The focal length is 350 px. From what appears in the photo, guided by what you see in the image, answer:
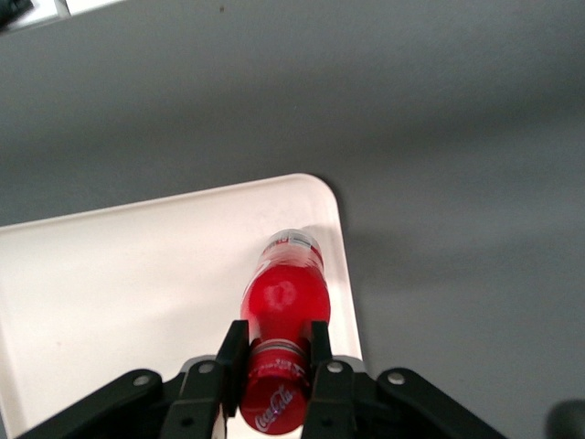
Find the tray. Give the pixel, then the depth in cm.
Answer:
(110, 273), 34.6 cm

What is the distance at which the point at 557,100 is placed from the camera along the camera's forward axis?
30.3 centimetres

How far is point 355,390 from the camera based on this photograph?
0.099 meters

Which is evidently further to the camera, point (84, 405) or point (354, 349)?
point (354, 349)

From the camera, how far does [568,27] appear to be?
29.6 cm

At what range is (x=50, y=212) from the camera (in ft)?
1.127

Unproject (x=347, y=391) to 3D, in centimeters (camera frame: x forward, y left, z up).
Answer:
(9.6, -1.4, -4.7)

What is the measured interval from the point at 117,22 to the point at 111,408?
0.344 m

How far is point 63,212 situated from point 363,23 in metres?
0.333

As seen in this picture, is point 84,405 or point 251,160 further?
point 251,160

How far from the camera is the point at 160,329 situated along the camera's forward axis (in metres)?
0.350

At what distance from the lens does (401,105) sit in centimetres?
31.2

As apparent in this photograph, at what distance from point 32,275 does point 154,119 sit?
0.202m

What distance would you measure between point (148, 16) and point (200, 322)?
0.950ft

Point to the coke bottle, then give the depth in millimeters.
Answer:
(284, 294), 175 millimeters

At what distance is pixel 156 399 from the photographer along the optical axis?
10.3 centimetres

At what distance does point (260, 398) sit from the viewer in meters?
0.121

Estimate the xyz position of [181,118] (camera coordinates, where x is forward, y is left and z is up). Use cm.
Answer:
(32.5, 10.7, 9.4)
